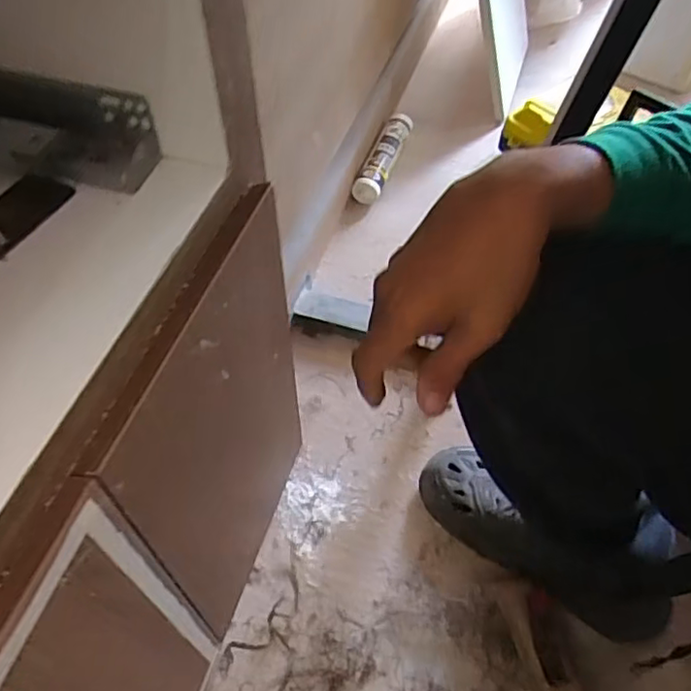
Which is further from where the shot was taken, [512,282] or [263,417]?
[263,417]

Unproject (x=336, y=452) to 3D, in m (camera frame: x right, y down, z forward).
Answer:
(-0.013, 0.140, 0.827)

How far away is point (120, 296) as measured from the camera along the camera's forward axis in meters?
0.378

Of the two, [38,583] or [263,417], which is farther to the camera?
[263,417]

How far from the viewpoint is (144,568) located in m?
0.386

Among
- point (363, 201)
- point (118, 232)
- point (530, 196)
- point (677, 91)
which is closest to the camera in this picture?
point (530, 196)

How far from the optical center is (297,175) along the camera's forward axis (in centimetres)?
83.2

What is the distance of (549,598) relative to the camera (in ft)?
2.291

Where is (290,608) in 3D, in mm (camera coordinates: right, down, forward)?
(-63, 298, 718)

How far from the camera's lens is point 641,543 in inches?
23.31

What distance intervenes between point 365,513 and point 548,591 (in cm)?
22.2

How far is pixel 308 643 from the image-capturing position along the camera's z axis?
2.268 ft

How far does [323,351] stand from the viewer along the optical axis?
35.59 inches

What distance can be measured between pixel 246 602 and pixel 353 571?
12.9 centimetres

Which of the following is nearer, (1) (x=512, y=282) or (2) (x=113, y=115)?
(1) (x=512, y=282)

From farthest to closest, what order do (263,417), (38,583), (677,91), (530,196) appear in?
(677,91) > (263,417) > (530,196) > (38,583)

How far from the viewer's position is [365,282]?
981mm

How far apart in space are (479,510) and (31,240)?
557 millimetres

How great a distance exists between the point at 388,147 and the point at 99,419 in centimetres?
89.4

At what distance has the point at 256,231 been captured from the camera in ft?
1.407

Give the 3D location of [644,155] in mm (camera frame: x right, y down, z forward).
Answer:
(172, -110, 362)

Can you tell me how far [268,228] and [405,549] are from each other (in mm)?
477

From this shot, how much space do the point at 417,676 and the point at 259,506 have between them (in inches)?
9.97
